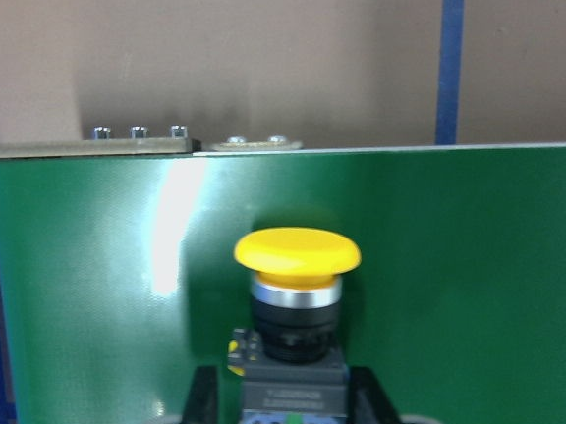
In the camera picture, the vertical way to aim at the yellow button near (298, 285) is up.
